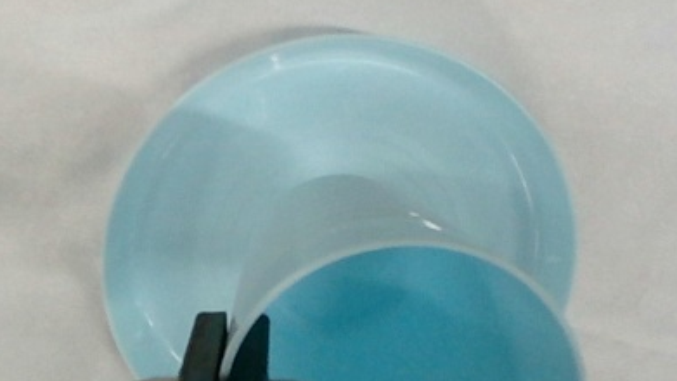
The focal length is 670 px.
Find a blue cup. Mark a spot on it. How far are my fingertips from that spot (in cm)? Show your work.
Where the fingertips would meet: at (229, 379), depth ≈ 16.4 cm
Blue cup: at (348, 187), depth ≈ 25.8 cm
Forward = object depth - fingertip depth = 25.8 - 16.4 = 9.4 cm
Right of the fingertips ≈ 4.0 cm
Down from the fingertips ≈ -3.8 cm
Distance = √(forward² + right² + down²) = √(9.4² + 4.0² + (-3.8)²) = 10.9 cm
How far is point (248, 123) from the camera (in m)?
0.257
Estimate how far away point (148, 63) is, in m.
0.255
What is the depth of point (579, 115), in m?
0.271
